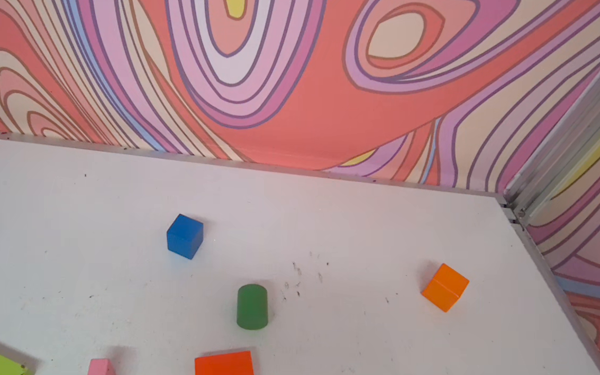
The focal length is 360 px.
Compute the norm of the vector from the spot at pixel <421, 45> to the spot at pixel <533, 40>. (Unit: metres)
0.127 metres

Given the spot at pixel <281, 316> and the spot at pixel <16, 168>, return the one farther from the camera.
the spot at pixel <16, 168>

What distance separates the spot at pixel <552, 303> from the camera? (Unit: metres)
0.456 metres

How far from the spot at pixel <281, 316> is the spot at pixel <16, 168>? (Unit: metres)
0.389 metres

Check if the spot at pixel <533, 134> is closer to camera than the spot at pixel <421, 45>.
no

